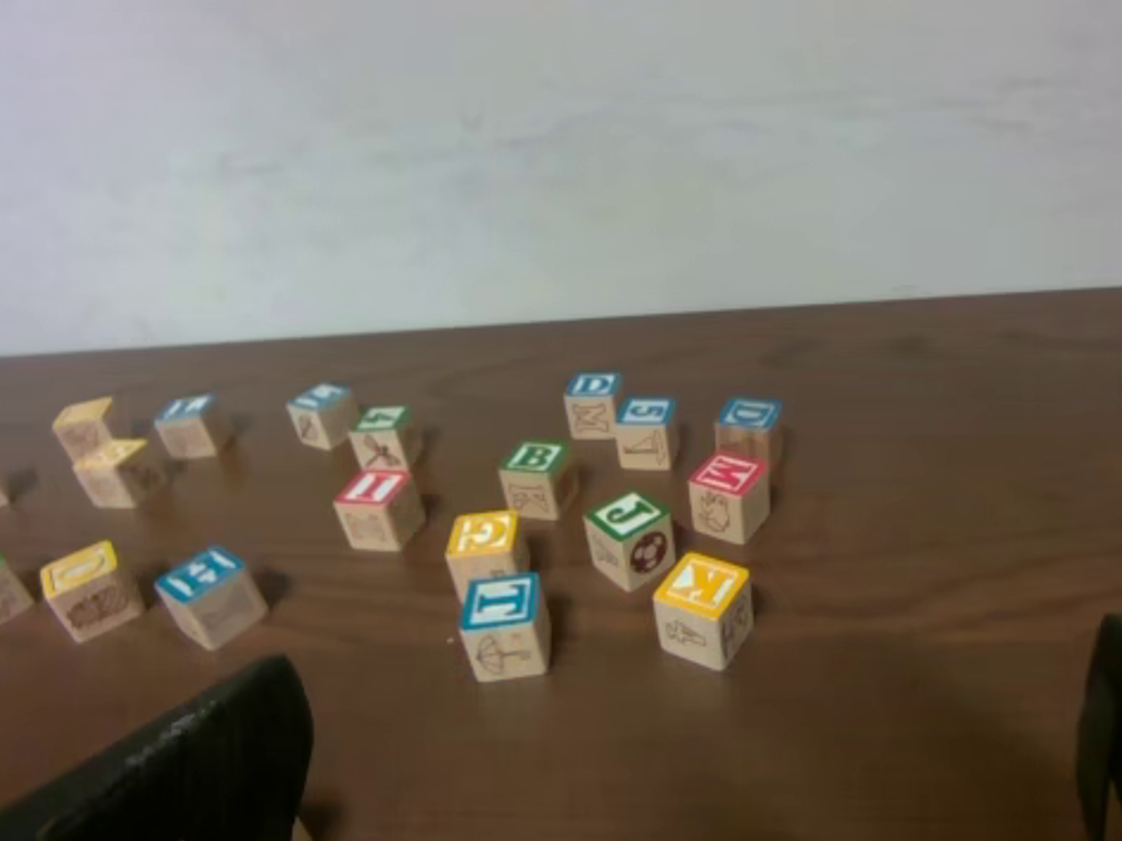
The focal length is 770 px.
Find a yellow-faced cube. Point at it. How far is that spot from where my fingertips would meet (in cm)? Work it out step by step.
Where the fingertips would meet: pixel (673, 707), depth ≈ 9.5 cm
Yellow-faced cube: pixel (93, 595), depth ≈ 35.9 cm
Forward = object depth - fingertip depth = 35.9 - 9.5 = 26.4 cm
Right of the fingertips ≈ -27.3 cm
Down from the fingertips ≈ 4.6 cm
Straight-line distance = sqrt(forward^2 + right^2 + down^2) = sqrt(26.4^2 + (-27.3)^2 + 4.6^2) = 38.3 cm
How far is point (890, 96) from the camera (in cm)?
53.5
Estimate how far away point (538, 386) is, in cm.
54.1
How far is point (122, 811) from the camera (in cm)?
6.2
